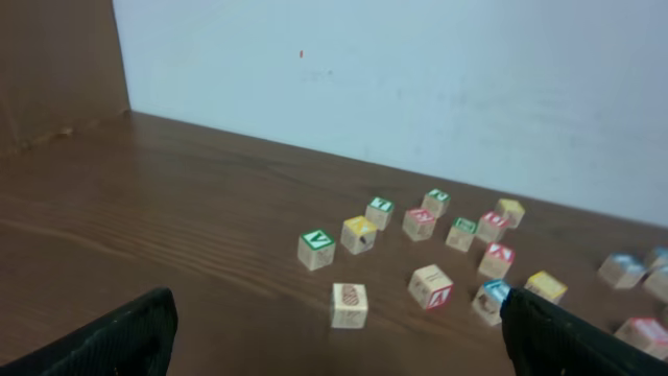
[INFO] pixel (234,155) farther than pixel (571,252) by: 0.112 m
[INFO] pixel (583,47) depth value: 0.487 m
[INFO] proximity winner pixel (139,282) vs pixel (577,166): pixel (139,282)
[INFO] Distance (pixel (348,127), pixel (571,252)): 0.399 m
[INFO] distance from pixel (583,47) to pixel (139,282): 0.649 m
[INFO] pixel (289,175) depth estimate: 0.555 m
[INFO] pixel (234,155) ↔ pixel (289,175) distance: 0.114 m
